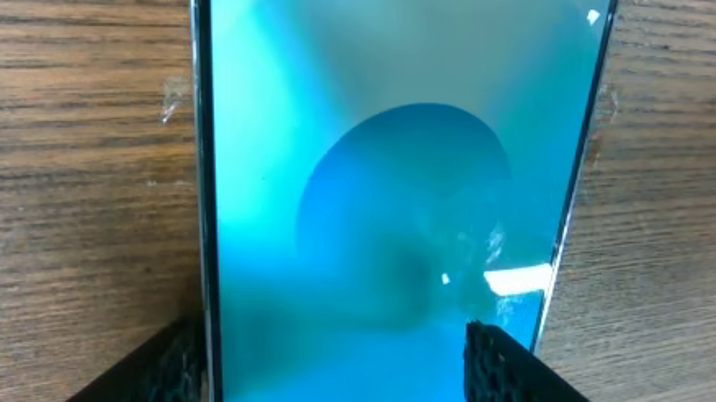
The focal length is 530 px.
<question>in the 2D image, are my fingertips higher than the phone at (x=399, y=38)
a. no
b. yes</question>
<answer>a</answer>
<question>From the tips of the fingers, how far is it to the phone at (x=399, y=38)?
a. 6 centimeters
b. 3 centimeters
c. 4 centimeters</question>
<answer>a</answer>
